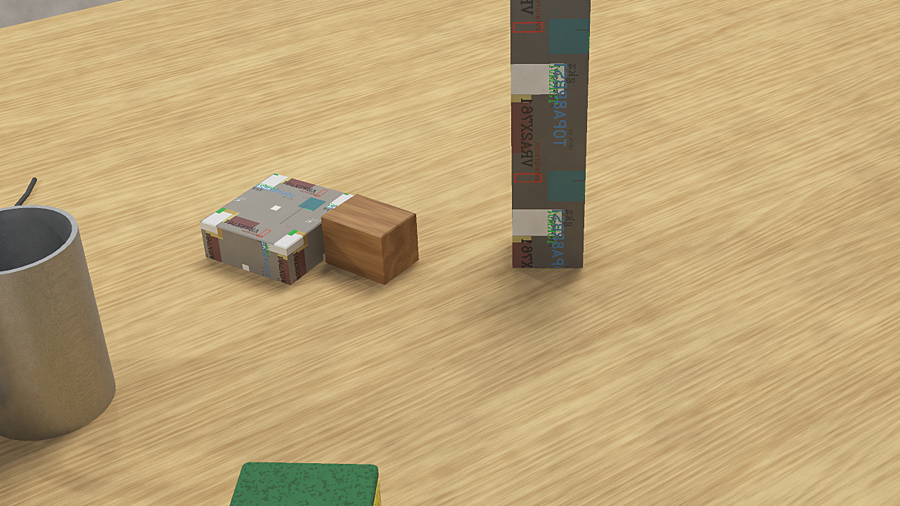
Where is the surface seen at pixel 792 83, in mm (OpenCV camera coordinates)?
(301, -149, 1012)

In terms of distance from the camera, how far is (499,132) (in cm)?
95.0

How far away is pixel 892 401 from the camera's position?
0.640 metres

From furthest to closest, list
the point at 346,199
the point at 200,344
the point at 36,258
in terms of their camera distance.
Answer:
the point at 346,199, the point at 200,344, the point at 36,258

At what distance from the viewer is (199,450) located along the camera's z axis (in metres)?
0.626

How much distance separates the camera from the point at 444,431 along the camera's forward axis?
0.632m

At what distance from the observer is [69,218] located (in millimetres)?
629

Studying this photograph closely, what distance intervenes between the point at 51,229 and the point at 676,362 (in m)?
0.367

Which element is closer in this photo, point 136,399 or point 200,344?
point 136,399

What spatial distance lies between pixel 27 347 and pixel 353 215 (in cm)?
23.6

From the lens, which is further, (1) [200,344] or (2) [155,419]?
(1) [200,344]

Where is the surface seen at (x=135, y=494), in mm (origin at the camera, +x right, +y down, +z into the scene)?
(-164, 126, 599)

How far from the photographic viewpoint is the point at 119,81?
1.071m

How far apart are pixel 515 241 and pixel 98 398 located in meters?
0.281

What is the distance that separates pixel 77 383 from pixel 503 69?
55.6 centimetres

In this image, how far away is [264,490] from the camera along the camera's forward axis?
1.774 ft

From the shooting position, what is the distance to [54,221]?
642 mm
